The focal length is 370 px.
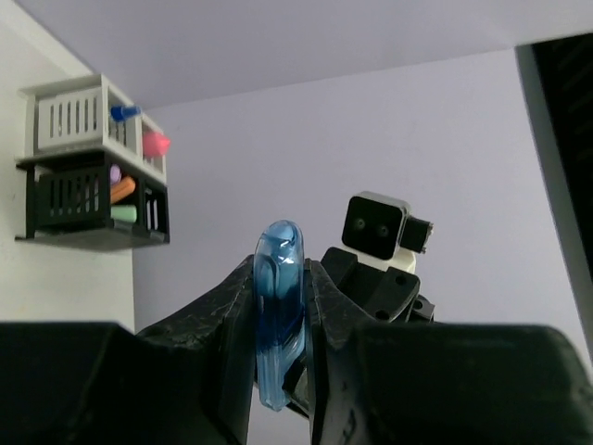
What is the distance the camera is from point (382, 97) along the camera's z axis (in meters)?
0.80

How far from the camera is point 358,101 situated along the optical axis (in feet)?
2.65

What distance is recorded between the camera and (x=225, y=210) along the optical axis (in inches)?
31.45

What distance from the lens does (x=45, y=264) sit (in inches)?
20.50

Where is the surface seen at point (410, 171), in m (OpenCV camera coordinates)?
(0.240, -0.116, 0.769)

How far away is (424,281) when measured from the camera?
0.73 meters

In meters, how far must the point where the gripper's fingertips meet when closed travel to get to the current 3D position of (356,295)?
0.10

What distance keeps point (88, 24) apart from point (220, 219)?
1.368ft

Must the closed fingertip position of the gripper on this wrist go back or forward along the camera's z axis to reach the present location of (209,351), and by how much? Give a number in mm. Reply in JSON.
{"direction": "back", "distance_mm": 107}

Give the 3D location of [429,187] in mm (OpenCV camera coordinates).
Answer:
(277, -79, 758)

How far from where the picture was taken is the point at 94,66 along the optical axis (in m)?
0.70

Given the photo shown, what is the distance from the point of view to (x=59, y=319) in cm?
53.3

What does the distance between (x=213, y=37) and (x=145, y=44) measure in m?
0.13

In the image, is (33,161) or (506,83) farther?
(506,83)

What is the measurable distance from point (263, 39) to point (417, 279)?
613 millimetres

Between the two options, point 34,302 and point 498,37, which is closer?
point 34,302

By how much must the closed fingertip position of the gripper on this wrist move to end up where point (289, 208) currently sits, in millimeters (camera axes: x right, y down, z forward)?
(-9, -55, 636)

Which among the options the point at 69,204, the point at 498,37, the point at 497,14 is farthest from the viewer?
the point at 498,37

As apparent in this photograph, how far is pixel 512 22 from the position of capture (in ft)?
2.28

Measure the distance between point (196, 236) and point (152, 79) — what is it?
1.130 feet

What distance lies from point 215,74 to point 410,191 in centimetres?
47.9

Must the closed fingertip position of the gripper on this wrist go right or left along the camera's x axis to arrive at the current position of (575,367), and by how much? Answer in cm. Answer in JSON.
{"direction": "right", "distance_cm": 3.1}

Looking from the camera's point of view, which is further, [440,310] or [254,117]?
[254,117]

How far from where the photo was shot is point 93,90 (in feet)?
1.66

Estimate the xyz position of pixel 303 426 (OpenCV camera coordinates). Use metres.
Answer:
(0.001, 0.016, 0.029)

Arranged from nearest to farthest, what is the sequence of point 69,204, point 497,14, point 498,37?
point 69,204
point 497,14
point 498,37

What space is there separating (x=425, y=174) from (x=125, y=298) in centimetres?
66.0
